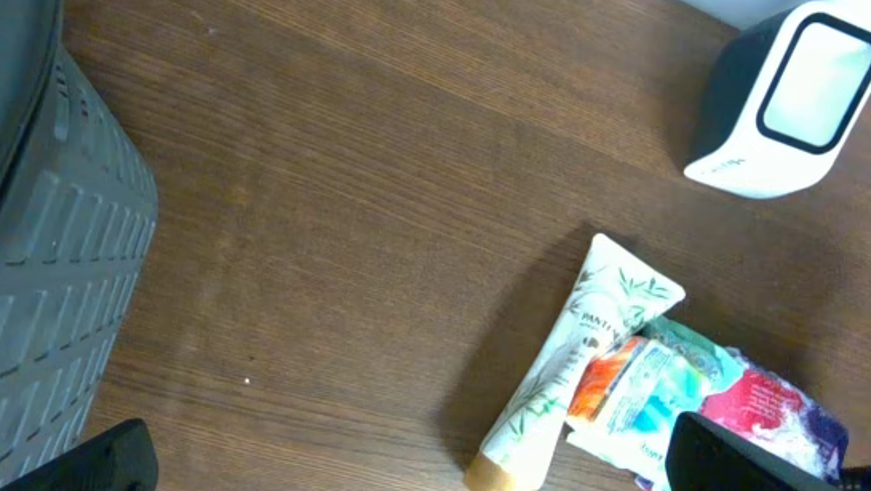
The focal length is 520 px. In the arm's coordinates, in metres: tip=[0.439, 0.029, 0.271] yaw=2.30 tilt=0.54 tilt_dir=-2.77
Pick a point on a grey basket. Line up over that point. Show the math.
Grey basket: pixel (27, 327)
Where the gripper would land: (332, 326)
Error right in the image ≈ -0.108 m
Error up in the image ≈ 0.014 m
Image right, in the arm's axes = (cos(yaw), sin(yaw)) = (cos(2.30), sin(2.30)) = (-0.666, 0.746)
Image up, in the arm's axes = (-sin(yaw), cos(yaw)) = (-0.746, -0.666)
Move = error right × image right + error up × image up = -0.108 × (-0.666, 0.746) + 0.014 × (-0.746, -0.666) = (0.061, -0.090) m
Target = tip + move = (0.439, 0.029) + (0.061, -0.090) = (0.500, -0.061) m
Length of the move = √(0.061² + (-0.090)²) = 0.109 m
Lined up to begin with (within 0.02 m)? 0.109 ≥ 0.02, so no
